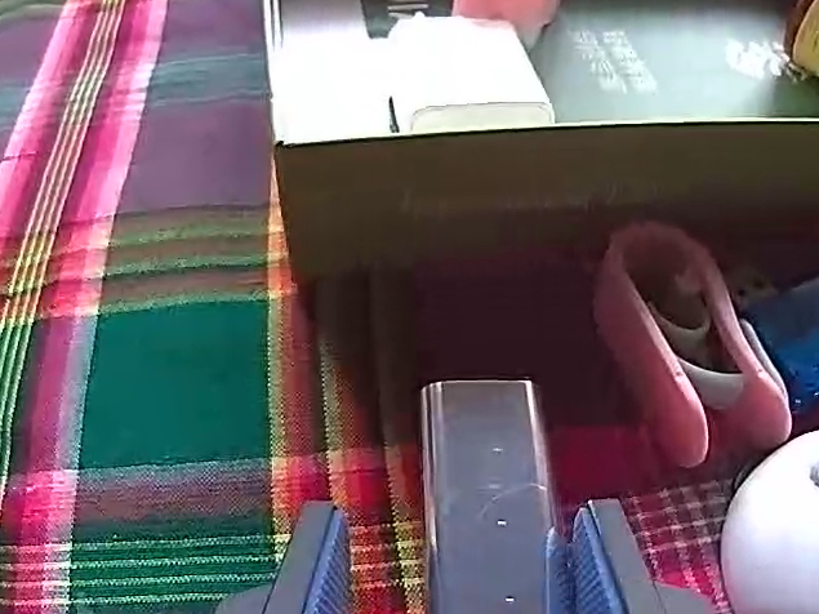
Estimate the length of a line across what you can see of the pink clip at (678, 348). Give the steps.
Physical span ≈ 2.4 cm
Edge pixels: (625, 378), (737, 316)
Span in the image = √((737 - 625)² + (378 - 316)²) = 128 px
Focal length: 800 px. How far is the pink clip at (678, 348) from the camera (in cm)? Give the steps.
Distance from the camera = focal length × physical span / span in the image = 800 × 2.4 / 128 = 15.0 cm
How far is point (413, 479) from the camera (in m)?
0.137
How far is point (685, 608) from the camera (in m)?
0.090
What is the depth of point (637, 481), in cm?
13.9
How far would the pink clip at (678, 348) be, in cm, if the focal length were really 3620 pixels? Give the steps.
Distance from the camera = focal length × physical span / span in the image = 3620 × 2.4 / 128 = 67.9 cm
